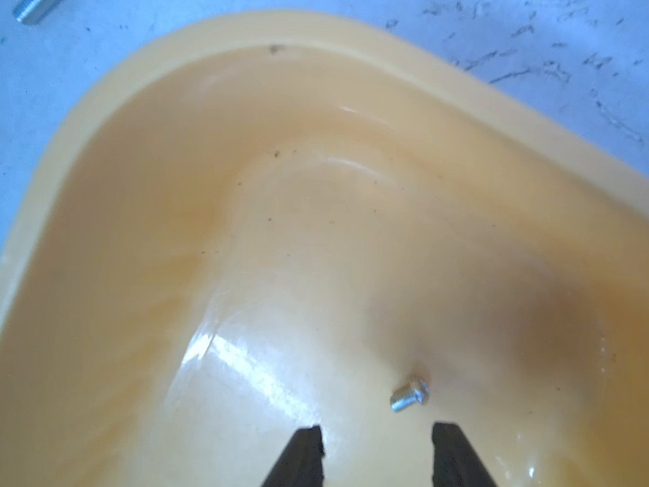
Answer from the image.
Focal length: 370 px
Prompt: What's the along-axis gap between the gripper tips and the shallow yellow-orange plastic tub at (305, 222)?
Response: 56 millimetres.

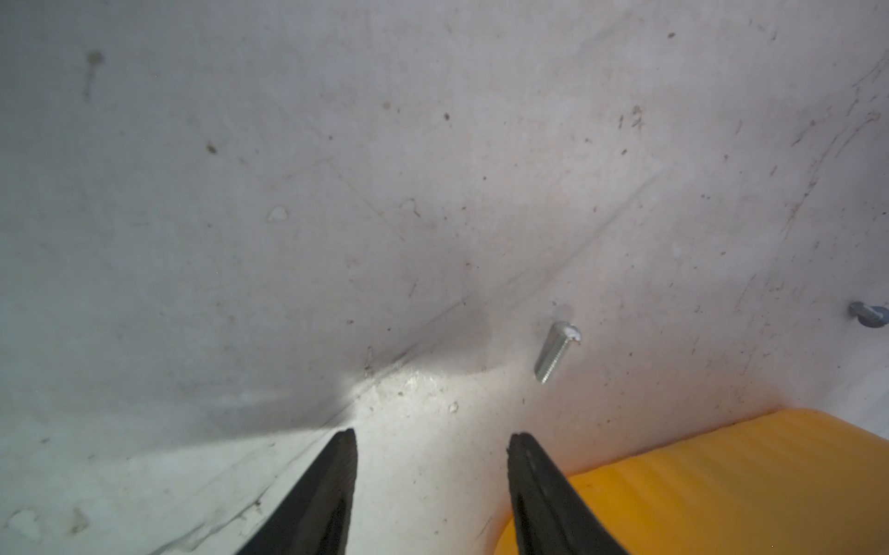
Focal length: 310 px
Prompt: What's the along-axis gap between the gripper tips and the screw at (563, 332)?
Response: 28 millimetres.

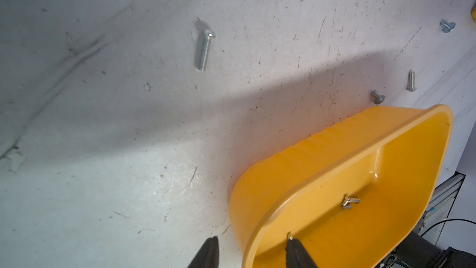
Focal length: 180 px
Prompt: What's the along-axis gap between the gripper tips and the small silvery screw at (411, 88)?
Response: 184 millimetres.

